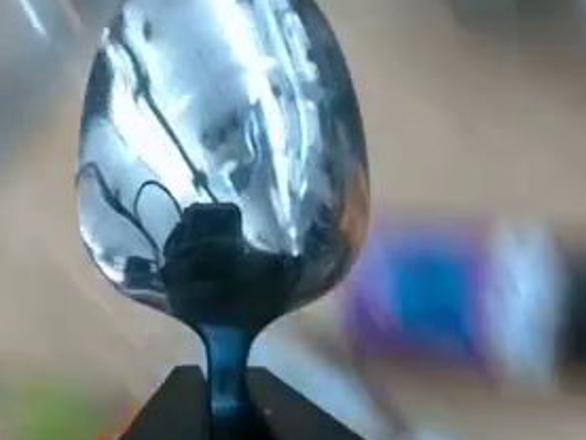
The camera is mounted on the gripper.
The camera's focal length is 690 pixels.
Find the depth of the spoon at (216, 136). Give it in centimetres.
Approximately 9.0 centimetres
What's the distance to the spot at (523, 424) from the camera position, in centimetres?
Approximately 25.3 centimetres
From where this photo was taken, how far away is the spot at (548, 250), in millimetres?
Approximately 237 millimetres
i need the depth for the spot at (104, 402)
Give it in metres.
Approximately 0.308 metres
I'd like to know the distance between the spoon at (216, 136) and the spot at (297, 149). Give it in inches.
Approximately 0.4 inches
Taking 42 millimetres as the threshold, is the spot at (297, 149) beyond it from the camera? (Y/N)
Y
